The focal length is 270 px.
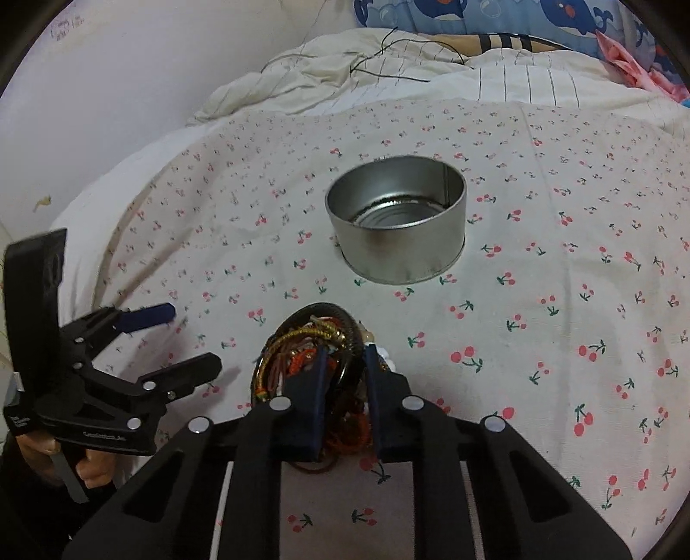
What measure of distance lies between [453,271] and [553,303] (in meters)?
0.072

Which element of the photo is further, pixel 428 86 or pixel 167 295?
pixel 428 86

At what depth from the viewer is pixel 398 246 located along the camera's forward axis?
0.496 ft

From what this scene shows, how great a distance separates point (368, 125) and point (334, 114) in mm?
191

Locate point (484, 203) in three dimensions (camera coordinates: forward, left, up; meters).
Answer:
(0.199, -0.118, 0.074)

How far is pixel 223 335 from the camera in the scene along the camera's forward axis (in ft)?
0.642

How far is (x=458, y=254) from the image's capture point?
170 mm

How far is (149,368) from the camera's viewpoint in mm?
187

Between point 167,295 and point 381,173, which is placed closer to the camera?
point 381,173

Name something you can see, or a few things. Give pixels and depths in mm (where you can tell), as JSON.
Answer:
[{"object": "round empty metal tin", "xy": [400, 219]}, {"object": "cherry-print bedsheet", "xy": [538, 344], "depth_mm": 116}, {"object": "white wall", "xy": [129, 86]}]

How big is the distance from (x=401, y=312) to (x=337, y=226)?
69 millimetres

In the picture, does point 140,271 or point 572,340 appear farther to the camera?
point 140,271

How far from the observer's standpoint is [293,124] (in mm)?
523

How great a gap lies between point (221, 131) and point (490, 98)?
0.544 meters

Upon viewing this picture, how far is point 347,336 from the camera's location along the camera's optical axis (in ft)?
0.424

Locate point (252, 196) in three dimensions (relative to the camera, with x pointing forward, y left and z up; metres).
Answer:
(0.324, 0.126, 0.124)

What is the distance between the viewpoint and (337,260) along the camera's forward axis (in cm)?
20.7

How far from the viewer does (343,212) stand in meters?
0.202
